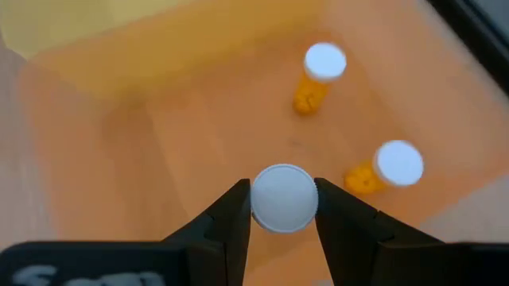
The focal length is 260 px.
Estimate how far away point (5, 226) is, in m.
0.19
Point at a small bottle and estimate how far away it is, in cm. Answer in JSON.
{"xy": [324, 59], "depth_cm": 16.5}
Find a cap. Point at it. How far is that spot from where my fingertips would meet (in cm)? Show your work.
Where the fingertips would meet: pixel (280, 188), depth ≈ 10.9 cm
Cap: pixel (283, 187), depth ≈ 9.9 cm
Ahead = object depth - fingertip depth = 9.9 - 10.9 = -1.0 cm
Right of the fingertips ≈ 0.0 cm
Down from the fingertips ≈ -0.2 cm
Straight-line distance = √(ahead² + right² + down²) = √((-1.0)² + 0.0² + (-0.2)²) = 1.0 cm
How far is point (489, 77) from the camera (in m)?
0.24
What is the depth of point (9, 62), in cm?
22.9
